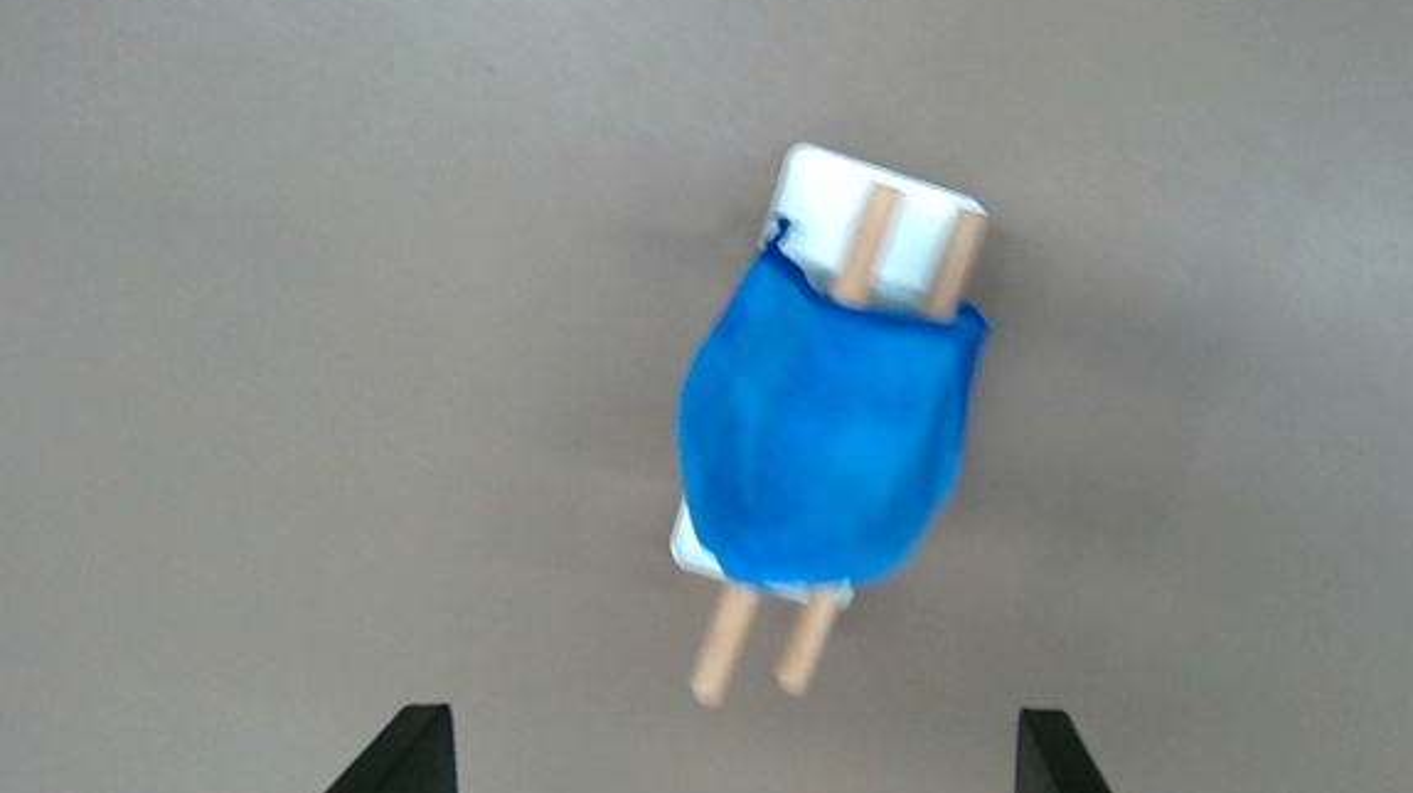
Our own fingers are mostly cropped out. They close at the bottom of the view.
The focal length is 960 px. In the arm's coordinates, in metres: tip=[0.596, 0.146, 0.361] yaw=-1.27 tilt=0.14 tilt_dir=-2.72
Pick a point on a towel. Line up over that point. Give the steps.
Towel: at (823, 434)
Spot straight below the gripper: (760, 413)
Error right in the image: about 0.027 m
Error up in the image: about -0.005 m
Image right, in the arm's axes = (cos(yaw), sin(yaw)) = (cos(-1.27), sin(-1.27)) = (0.296, -0.955)
Image up, in the arm's axes = (-sin(yaw), cos(yaw)) = (0.955, 0.296)
Move = error right * image right + error up * image up = 0.027 * (0.296, -0.955) + (-0.005) * (0.955, 0.296) = (0.003, -0.027) m
New position = tip + move = (0.596, 0.146) + (0.003, -0.027) = (0.599, 0.119) m
Distance to move = sqrt(0.003^2 + (-0.027)^2) = 0.027 m
Lined up to begin with (within 0.02 m)? 0.027 >= 0.02, so no
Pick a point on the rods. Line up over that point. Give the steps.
Rods: at (724, 648)
Spot straight below the gripper: (760, 413)
Error right in the image: about -0.019 m
Error up in the image: about -0.105 m
Image right, in the arm's axes = (cos(yaw), sin(yaw)) = (cos(-1.27), sin(-1.27)) = (0.296, -0.955)
Image up, in the arm's axes = (-sin(yaw), cos(yaw)) = (0.955, 0.296)
Move = error right * image right + error up * image up = -0.019 * (0.296, -0.955) + (-0.105) * (0.955, 0.296) = (-0.106, -0.013) m
New position = tip + move = (0.596, 0.146) + (-0.106, -0.013) = (0.490, 0.133) m
Distance to move = sqrt((-0.106)^2 + (-0.013)^2) = 0.107 m
Lined up to begin with (within 0.02 m)? 0.107 >= 0.02, so no
